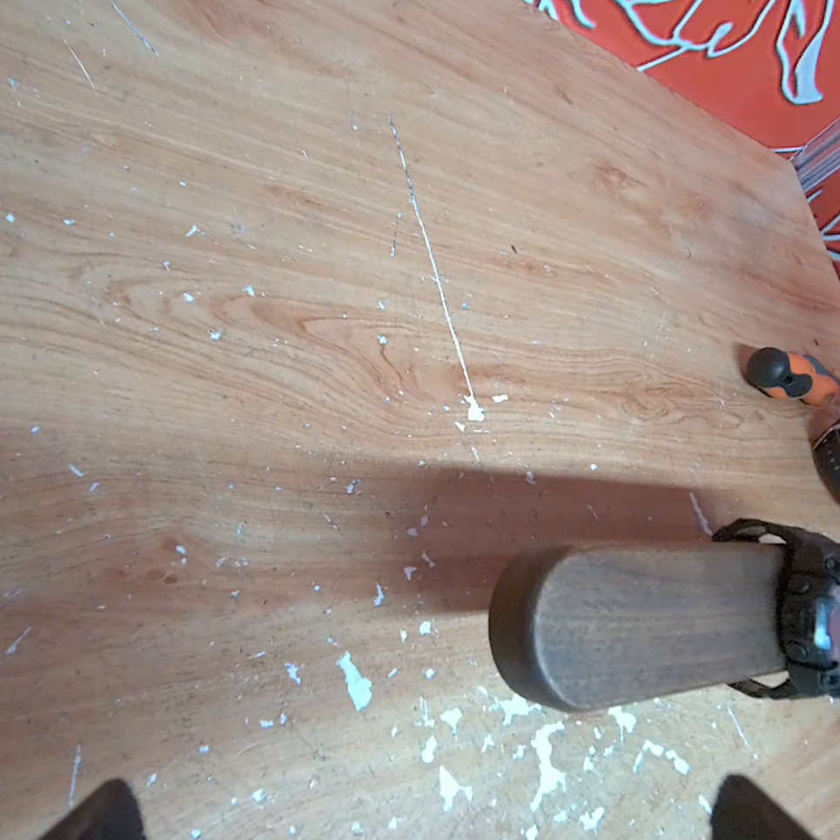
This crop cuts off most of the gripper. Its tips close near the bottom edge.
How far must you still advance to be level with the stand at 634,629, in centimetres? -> I'd say 8.5 cm.
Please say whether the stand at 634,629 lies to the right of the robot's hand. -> yes
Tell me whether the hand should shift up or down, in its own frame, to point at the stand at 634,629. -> The gripper should go down.
